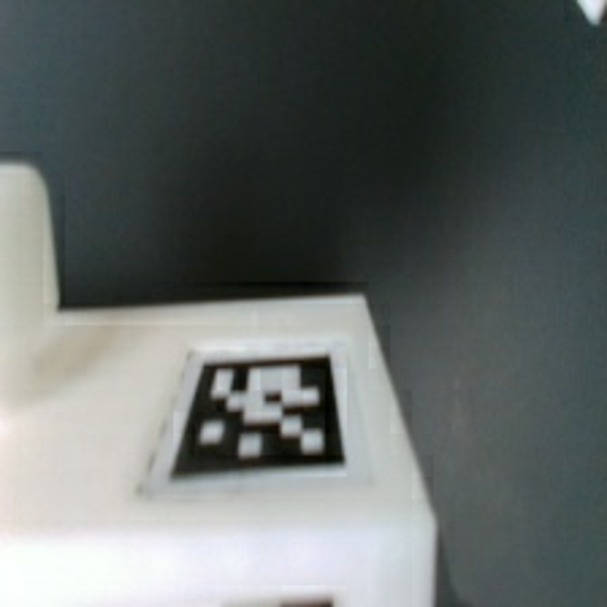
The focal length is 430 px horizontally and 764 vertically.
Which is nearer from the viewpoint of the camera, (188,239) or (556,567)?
(188,239)

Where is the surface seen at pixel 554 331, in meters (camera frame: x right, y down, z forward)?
(0.065, 0.005, 0.114)

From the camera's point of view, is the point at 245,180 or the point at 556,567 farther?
the point at 556,567

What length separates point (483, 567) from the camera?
0.123 m

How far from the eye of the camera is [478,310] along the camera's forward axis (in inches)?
4.33

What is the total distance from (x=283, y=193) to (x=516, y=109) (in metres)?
0.057

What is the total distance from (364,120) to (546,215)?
49 millimetres

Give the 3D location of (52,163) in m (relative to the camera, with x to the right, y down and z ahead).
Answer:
(-0.055, -0.016, 0.093)

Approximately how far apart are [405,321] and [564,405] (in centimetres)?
4.8

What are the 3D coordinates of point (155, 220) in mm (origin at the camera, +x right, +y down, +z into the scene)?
(-34, -10, 97)

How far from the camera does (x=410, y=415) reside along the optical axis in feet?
0.368

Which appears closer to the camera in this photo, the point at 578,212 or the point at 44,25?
the point at 44,25

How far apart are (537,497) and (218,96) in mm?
105

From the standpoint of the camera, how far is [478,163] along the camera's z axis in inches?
4.09

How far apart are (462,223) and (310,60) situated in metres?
0.043

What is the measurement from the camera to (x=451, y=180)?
0.341 feet

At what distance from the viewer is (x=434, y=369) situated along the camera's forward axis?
111 millimetres

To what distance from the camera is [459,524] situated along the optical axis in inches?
4.70

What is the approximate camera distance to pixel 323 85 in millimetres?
97

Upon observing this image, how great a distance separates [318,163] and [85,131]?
2.01 inches

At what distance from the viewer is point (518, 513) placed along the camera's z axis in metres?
0.121
